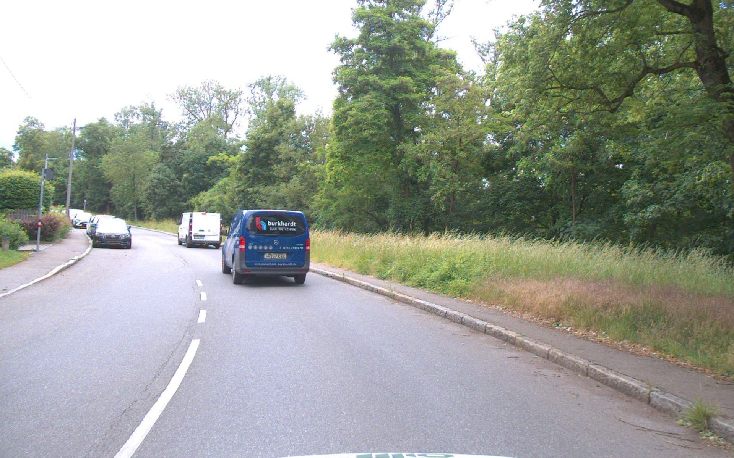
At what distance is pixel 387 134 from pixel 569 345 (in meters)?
24.5

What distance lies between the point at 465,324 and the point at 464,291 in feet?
10.7

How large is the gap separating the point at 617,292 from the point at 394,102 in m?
22.1

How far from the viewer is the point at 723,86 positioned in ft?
31.6

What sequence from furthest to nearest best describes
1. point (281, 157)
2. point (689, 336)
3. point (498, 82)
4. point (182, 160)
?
point (182, 160) > point (281, 157) > point (498, 82) > point (689, 336)

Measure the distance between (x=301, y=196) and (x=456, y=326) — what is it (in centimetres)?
3391

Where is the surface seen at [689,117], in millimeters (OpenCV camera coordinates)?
(4884, -1593, 9538)

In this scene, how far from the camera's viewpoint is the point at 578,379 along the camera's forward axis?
21.2 feet

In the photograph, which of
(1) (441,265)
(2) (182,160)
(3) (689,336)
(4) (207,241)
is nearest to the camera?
(3) (689,336)

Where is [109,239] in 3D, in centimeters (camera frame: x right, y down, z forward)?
(-1278, 65, 2992)

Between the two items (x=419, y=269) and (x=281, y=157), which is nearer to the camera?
(x=419, y=269)

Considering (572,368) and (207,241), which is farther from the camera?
(207,241)

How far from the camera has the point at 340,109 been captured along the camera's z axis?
31.2 m

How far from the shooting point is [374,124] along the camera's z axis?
29567mm

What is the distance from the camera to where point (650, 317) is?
8467 millimetres

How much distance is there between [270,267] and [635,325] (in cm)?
887

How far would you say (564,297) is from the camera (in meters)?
9.93

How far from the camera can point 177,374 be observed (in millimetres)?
6618

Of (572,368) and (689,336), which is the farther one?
(689,336)

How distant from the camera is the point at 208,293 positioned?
14035 millimetres

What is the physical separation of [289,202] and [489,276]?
31180 millimetres

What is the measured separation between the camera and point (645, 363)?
22.2ft

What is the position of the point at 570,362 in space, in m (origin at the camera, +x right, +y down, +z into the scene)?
(2.22, 1.47, 6.95)
